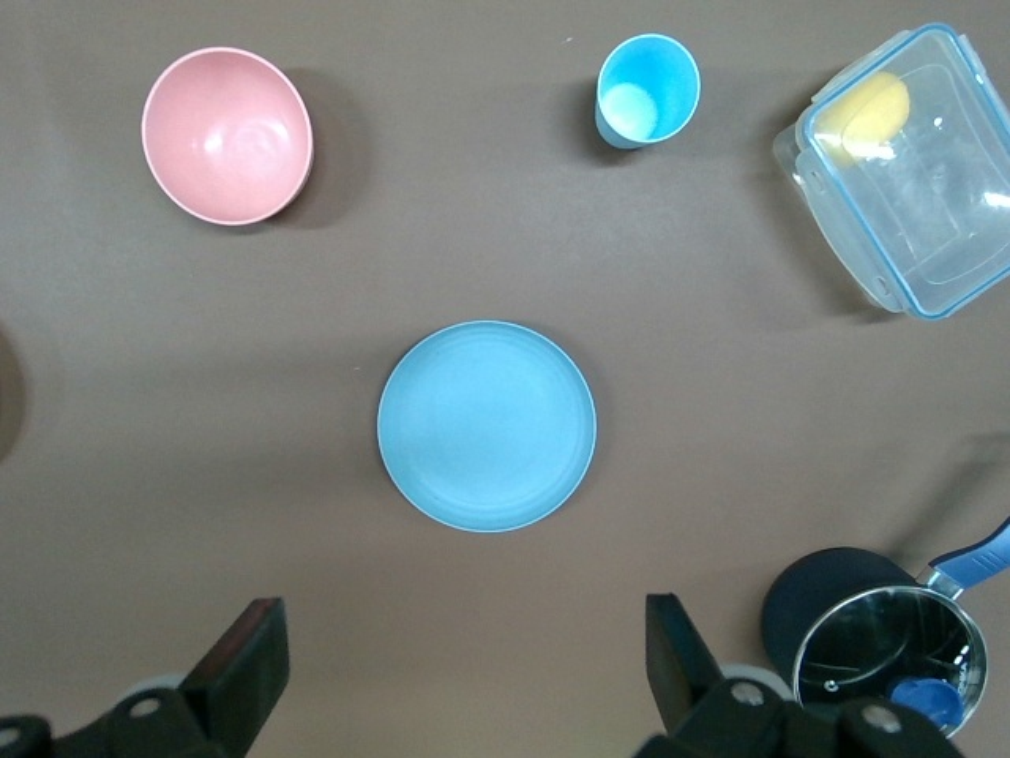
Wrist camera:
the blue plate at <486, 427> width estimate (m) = 0.206
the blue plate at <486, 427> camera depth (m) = 0.584
